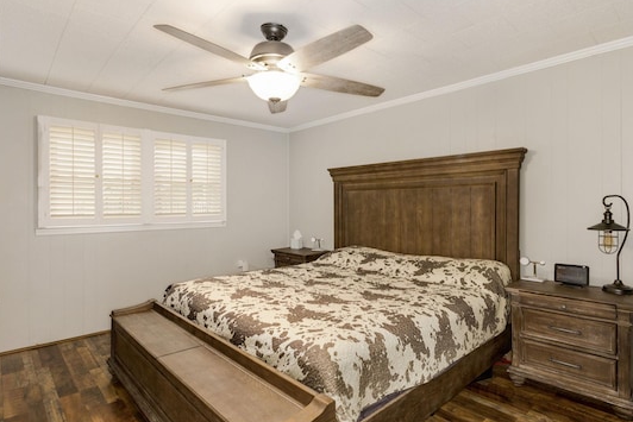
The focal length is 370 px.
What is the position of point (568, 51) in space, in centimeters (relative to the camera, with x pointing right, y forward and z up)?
(190, 283, 121)

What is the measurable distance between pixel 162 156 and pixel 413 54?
295cm

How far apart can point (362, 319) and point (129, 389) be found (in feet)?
5.40

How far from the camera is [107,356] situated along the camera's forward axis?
128 inches

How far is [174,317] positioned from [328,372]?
59.3 inches

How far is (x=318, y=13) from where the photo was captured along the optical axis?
2.19m

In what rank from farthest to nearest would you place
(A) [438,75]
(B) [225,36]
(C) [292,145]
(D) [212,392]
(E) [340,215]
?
(C) [292,145] > (E) [340,215] > (A) [438,75] > (B) [225,36] > (D) [212,392]

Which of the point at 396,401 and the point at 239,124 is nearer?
the point at 396,401

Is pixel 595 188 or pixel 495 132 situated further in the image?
pixel 495 132

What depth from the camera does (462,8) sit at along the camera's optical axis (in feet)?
7.20

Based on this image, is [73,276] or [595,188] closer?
[595,188]

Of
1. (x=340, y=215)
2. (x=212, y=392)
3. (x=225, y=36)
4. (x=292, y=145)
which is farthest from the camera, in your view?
(x=292, y=145)

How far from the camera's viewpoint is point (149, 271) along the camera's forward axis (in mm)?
4168

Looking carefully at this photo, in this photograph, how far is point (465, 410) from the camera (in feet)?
7.88

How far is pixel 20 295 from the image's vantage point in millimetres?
3375

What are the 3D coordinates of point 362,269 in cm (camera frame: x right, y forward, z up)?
(45, 364, -57)

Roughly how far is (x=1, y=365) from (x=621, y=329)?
4615 millimetres

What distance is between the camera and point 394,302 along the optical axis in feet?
8.03

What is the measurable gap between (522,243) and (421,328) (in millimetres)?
1602

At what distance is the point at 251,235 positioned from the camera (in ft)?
16.6

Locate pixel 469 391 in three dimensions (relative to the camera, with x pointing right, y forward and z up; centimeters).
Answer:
(108, 266, -129)

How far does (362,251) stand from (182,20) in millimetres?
2675

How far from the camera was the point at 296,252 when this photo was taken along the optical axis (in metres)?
4.64
